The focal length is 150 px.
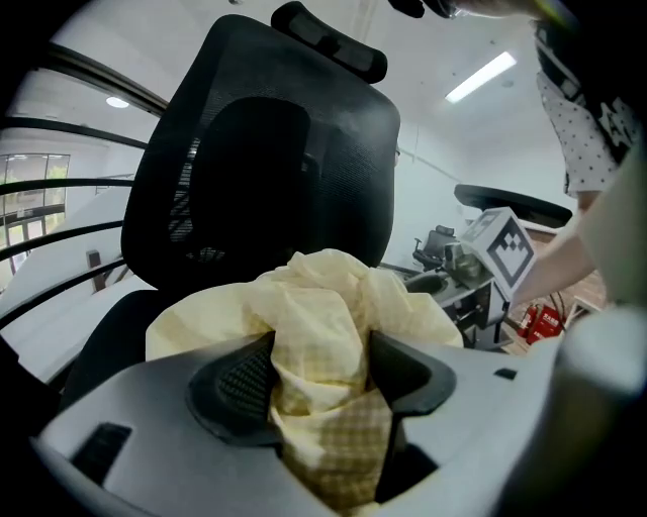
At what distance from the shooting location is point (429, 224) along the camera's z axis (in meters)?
2.605

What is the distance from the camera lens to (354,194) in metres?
0.275

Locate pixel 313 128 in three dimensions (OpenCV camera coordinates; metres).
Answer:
(-0.012, -0.209, 0.201)

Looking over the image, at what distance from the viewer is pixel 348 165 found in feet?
0.839

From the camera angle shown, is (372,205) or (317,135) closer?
(317,135)

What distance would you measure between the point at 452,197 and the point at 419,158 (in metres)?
1.090

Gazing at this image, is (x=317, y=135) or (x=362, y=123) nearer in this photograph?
(x=317, y=135)

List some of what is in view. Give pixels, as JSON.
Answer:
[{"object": "checked yellow fabric", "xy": [314, 332]}]

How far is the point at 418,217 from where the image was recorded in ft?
8.439

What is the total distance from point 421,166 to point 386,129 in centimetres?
292.1

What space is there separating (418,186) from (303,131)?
3068 mm

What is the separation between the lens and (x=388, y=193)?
0.326 metres

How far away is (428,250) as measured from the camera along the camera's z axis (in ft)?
8.083

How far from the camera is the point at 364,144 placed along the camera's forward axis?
27.5 centimetres

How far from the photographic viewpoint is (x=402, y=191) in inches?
95.87

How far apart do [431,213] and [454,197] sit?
71.2 centimetres

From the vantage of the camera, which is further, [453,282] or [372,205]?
[372,205]

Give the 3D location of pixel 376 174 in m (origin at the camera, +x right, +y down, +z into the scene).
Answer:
(0.121, -0.186, 0.300)
